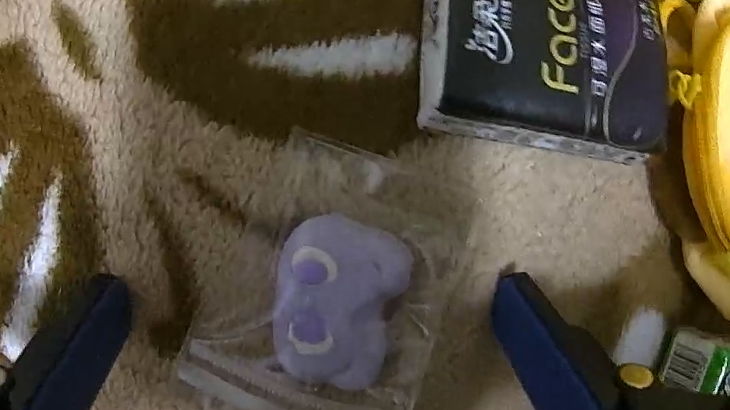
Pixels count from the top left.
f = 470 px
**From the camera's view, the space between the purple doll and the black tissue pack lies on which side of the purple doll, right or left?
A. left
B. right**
B.

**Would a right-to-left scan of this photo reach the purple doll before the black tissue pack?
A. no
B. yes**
A.

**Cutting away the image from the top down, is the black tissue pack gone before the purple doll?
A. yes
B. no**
A.

